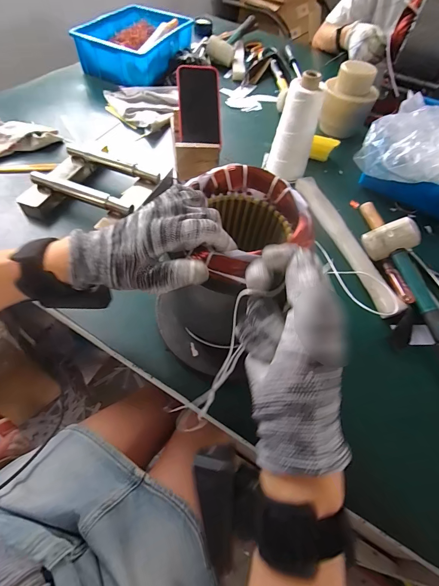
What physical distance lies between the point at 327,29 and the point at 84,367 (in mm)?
1350

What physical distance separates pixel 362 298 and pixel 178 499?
0.398 m

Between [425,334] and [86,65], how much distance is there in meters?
0.920

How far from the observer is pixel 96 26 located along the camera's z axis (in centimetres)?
78.1

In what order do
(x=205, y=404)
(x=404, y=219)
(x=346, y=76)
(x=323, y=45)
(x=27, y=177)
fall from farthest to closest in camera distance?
(x=323, y=45) → (x=346, y=76) → (x=27, y=177) → (x=404, y=219) → (x=205, y=404)

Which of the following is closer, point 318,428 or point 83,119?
point 318,428

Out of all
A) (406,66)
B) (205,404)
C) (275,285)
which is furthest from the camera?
(406,66)

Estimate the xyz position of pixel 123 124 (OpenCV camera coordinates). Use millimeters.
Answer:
(-208, -366, 668)

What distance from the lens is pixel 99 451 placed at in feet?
1.605

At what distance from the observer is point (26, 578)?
0.809ft

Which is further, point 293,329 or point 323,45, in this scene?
point 323,45

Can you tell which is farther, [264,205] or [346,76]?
[346,76]

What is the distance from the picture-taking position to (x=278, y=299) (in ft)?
0.764

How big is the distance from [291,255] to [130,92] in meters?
0.720

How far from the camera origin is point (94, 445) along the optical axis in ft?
1.633

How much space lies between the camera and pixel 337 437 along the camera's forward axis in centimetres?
18.2

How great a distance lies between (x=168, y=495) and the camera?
0.454 metres

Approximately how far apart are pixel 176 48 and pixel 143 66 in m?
0.170

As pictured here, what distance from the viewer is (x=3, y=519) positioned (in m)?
0.365

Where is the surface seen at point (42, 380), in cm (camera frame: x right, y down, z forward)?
(-51.9, 25.6, 90.2)

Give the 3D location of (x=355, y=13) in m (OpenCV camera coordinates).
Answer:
(0.441, -0.903, 0.994)

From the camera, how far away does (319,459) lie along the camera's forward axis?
17.3 centimetres

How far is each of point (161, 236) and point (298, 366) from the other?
0.143 metres
